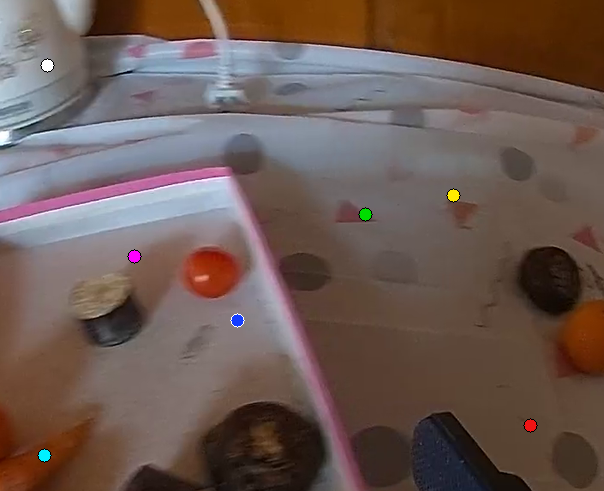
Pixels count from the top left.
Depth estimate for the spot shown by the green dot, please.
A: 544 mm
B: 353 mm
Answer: B
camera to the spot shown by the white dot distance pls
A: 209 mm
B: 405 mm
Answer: B
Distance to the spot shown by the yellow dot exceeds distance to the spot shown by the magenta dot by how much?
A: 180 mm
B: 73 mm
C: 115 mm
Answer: B
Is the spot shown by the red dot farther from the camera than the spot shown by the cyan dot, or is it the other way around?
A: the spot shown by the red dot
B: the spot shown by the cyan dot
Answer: A
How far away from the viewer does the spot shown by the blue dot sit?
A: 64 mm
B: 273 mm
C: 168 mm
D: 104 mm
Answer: B
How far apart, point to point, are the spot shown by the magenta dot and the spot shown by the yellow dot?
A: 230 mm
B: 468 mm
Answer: A
